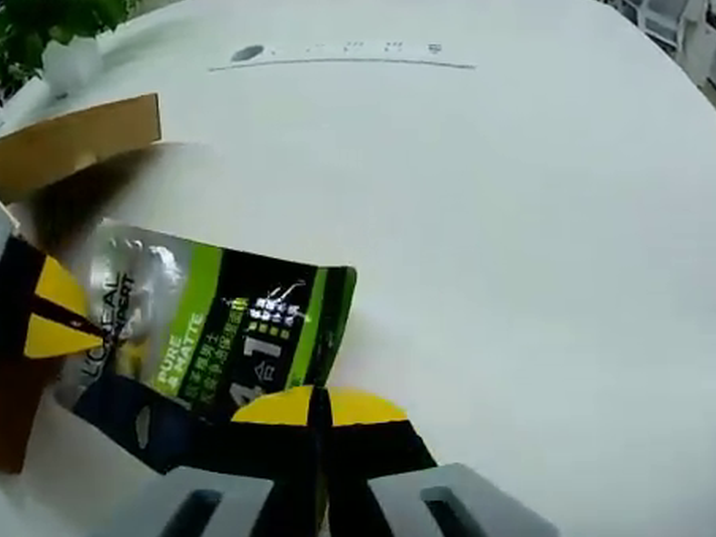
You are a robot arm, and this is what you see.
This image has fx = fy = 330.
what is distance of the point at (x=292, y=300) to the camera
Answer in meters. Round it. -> Close to 0.14 meters.
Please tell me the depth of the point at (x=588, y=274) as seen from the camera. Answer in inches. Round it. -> The camera is 6 inches from the point at (x=588, y=274).
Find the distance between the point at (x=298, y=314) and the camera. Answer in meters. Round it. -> Somewhere near 0.14 meters.
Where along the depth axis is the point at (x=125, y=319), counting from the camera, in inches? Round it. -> About 6 inches.
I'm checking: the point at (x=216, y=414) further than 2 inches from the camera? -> Yes
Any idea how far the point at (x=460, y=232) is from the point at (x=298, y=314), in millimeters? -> ~91 millimeters
